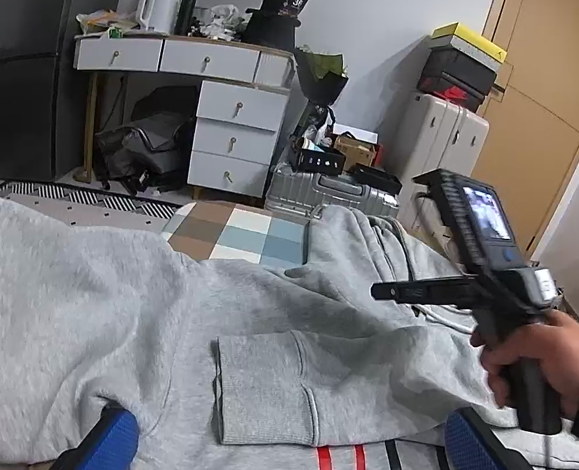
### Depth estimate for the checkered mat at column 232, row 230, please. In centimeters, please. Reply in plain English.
The camera is separated from the checkered mat at column 232, row 230 by 51.3 centimeters.

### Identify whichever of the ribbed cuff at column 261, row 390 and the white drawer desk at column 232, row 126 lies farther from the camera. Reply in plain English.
Between the white drawer desk at column 232, row 126 and the ribbed cuff at column 261, row 390, the one that lies farther from the camera is the white drawer desk.

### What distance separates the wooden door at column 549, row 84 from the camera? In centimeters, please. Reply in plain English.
The wooden door at column 549, row 84 sits 154.1 centimeters from the camera.

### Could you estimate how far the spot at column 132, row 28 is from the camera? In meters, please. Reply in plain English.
The camera sees the spot at column 132, row 28 at a depth of 1.199 meters.

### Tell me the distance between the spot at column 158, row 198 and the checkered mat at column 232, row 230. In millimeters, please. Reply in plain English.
From the spot at column 158, row 198 to the checkered mat at column 232, row 230 it is 1157 millimeters.

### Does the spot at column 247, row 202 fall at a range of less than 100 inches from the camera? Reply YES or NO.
YES.

